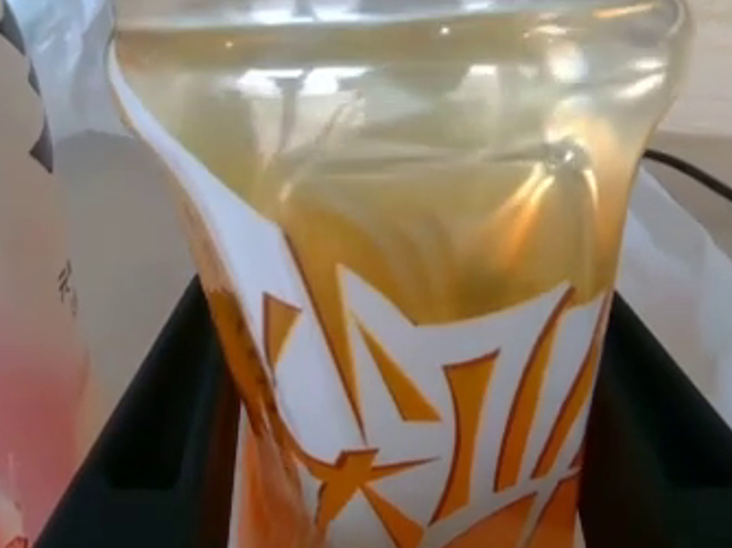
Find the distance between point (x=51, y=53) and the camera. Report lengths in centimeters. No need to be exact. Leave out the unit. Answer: 18
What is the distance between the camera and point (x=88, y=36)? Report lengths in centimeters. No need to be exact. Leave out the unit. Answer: 18
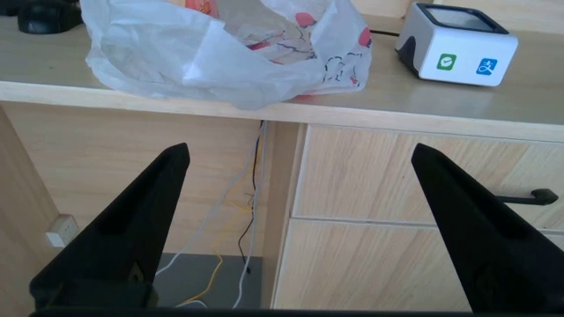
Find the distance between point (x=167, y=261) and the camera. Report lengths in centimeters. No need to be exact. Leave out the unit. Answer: 108
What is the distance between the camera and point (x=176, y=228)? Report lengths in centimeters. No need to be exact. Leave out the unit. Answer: 105
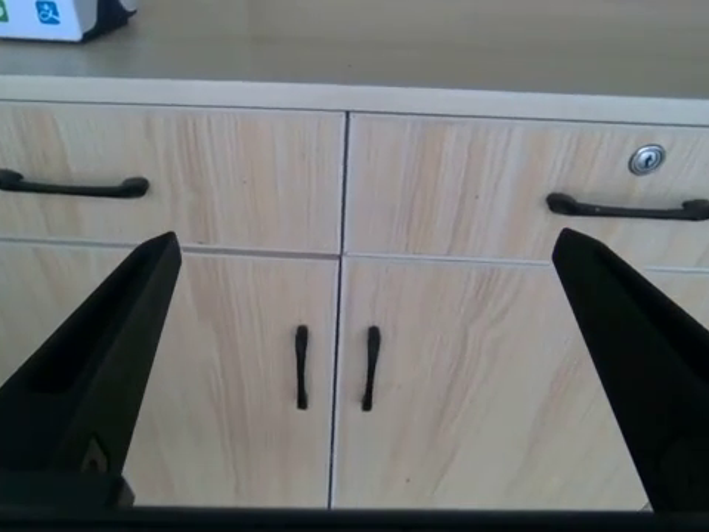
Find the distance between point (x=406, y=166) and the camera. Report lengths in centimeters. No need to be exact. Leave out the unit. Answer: 37
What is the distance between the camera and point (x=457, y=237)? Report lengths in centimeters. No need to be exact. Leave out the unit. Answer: 42
